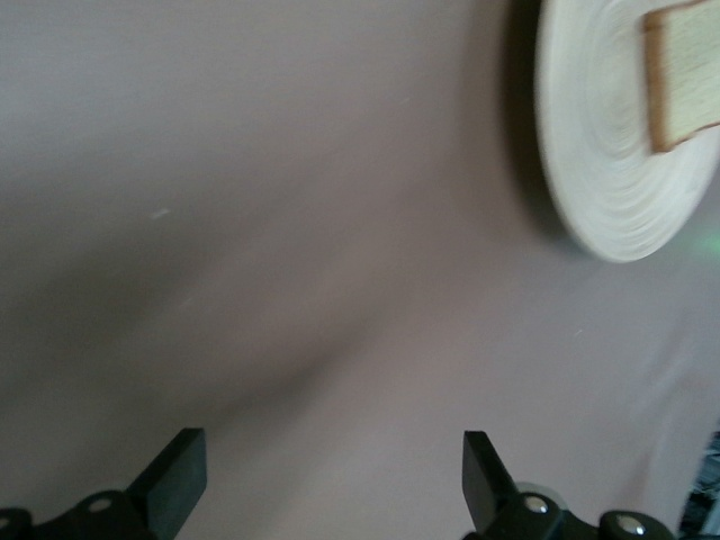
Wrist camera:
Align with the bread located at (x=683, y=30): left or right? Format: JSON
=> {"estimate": "right"}
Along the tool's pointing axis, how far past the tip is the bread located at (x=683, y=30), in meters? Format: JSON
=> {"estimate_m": 0.208}
